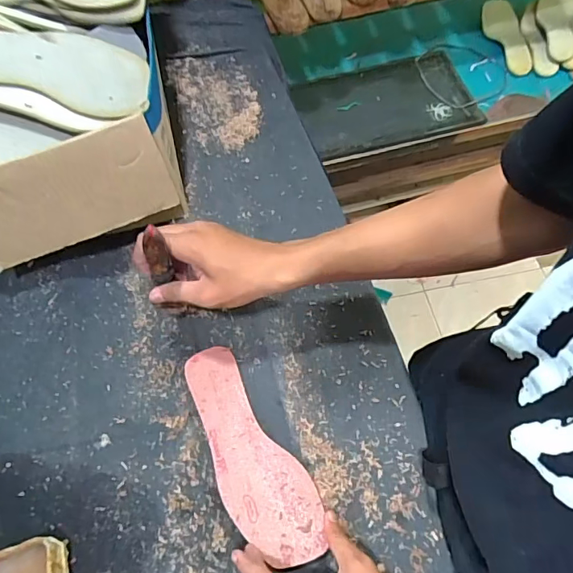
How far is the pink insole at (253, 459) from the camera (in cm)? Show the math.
Endpoints: (185, 363), (312, 562)
True size ≈ 24.7 cm
Size in pixels = √((312 - 185)² + (562 - 363)²) = 236 px
Focal length ≈ 470 px
Distance = focal length × true size / size in pixels = 470 × 24.7 / 236 = 49.2 cm
